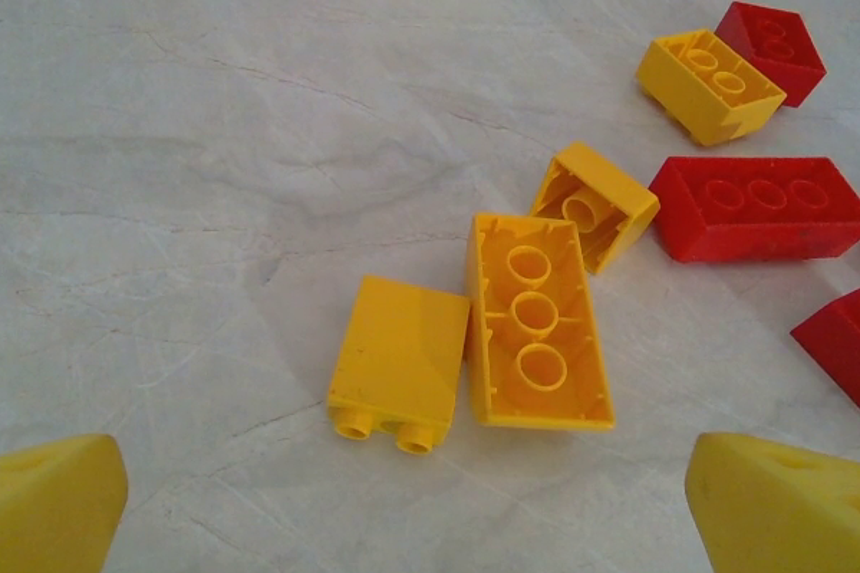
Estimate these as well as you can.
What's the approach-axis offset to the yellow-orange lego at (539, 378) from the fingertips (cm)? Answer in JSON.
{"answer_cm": 4.9}

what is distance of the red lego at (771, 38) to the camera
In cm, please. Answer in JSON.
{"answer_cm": 25.0}

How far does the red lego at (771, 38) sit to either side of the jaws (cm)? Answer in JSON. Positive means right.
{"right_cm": 16.6}

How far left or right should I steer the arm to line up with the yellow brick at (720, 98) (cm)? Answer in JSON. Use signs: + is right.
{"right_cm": 12.4}

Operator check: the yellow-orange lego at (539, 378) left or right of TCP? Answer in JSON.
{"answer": "right"}

